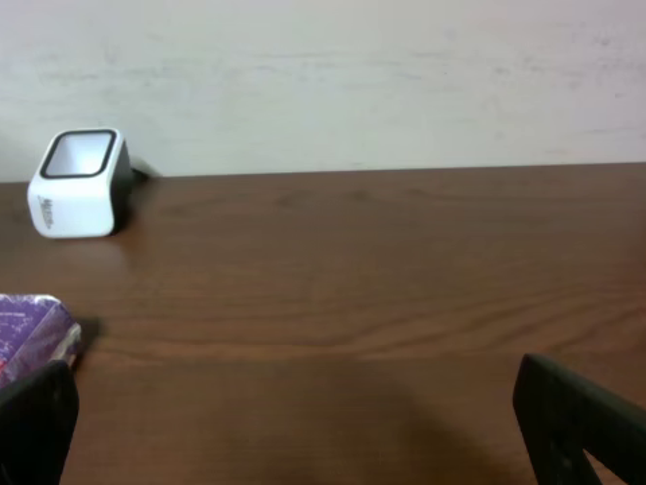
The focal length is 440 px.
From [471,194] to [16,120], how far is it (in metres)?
0.600

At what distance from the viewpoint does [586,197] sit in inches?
21.56

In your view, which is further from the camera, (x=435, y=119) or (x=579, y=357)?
(x=435, y=119)

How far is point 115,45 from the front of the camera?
51.2 cm

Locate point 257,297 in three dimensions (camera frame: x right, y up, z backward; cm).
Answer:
(-5.8, -4.8, -38.2)

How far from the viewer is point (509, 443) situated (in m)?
0.266

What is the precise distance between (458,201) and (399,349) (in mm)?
268

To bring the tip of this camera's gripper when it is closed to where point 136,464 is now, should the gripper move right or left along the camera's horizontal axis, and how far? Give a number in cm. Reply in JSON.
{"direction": "left", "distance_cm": 10.2}

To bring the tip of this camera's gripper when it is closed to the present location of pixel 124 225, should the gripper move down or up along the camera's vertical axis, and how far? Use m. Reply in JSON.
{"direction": "up", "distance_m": 0.054}

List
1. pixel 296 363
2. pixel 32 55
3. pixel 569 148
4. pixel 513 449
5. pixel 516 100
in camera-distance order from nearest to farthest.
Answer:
pixel 513 449, pixel 296 363, pixel 32 55, pixel 516 100, pixel 569 148

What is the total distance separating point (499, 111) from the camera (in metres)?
0.596

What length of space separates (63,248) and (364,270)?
0.317 meters

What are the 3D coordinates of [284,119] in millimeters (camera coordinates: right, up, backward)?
(-52, 163, -577)

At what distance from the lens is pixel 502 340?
34.1 centimetres

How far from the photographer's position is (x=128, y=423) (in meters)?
0.271

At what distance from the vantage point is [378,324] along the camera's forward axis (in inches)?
13.93

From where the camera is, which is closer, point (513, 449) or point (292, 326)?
point (513, 449)

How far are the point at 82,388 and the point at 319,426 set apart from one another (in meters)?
0.168

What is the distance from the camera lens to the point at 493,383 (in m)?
0.306

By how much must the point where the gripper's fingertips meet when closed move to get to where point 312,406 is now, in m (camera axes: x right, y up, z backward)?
(0.001, -0.072, -0.191)

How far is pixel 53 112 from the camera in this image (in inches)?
21.47

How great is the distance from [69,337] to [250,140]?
36.8 cm

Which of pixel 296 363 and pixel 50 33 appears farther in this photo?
pixel 50 33

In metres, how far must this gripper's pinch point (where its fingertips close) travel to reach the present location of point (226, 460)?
0.190

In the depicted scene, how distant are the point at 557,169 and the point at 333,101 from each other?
1.067ft

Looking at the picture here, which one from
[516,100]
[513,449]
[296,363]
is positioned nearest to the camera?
[513,449]

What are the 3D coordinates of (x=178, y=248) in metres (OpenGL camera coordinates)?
(-0.152, -0.006, -0.447)
